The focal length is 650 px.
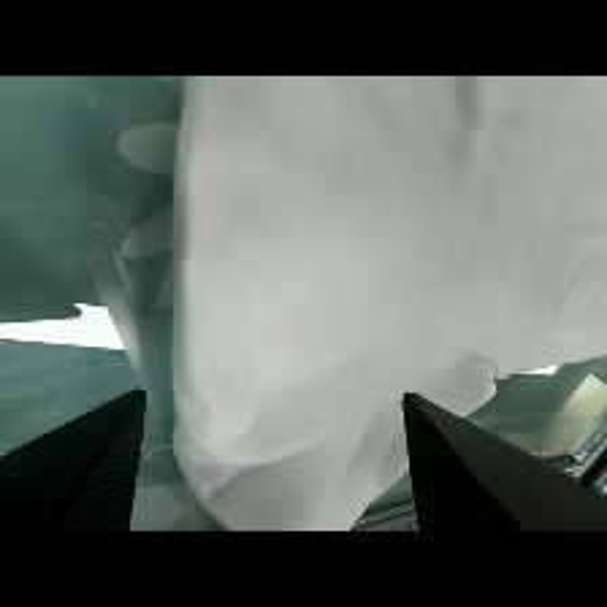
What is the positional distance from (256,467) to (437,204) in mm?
140

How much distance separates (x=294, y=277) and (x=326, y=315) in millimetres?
33

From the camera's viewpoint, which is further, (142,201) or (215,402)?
(215,402)

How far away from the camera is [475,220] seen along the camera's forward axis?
290 mm

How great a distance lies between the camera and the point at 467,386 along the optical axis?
0.40 meters

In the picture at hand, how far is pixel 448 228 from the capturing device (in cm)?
27.9

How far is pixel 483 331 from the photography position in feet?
1.21

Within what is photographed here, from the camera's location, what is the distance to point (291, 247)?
219 mm

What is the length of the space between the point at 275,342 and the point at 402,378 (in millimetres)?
112

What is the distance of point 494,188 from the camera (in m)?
0.28

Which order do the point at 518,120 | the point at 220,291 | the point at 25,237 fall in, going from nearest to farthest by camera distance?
the point at 25,237 < the point at 220,291 < the point at 518,120

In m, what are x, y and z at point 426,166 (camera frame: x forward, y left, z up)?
(0.242, -0.054, 0.055)

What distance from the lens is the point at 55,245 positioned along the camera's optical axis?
0.543 ft

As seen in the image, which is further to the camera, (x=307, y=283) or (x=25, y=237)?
(x=307, y=283)

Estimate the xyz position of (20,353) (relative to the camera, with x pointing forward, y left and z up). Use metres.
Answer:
(0.180, 0.073, -0.011)

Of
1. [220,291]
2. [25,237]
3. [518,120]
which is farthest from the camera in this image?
[518,120]

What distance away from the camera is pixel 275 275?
22.2 centimetres

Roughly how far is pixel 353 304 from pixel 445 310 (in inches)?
3.01

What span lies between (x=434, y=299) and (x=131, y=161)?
0.18 m

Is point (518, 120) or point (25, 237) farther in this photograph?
point (518, 120)

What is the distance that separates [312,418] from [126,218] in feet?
0.52

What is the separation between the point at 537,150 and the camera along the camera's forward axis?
289 mm

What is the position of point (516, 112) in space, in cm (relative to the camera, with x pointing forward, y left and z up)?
(26.1, -9.3, 8.1)
